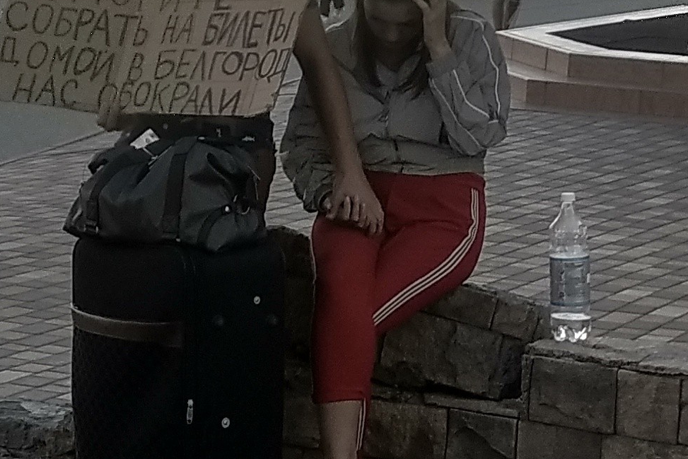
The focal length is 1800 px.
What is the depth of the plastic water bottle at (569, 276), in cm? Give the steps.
Opposite edges: (568, 192), (571, 342)
Actual span ≈ 39.7 cm
Apparent span = √((571 - 568)² + (342 - 192)²) = 150 px
Distance = focal length · actual span / apparent span = 1800 · 39.7 / 150 = 476.4 cm
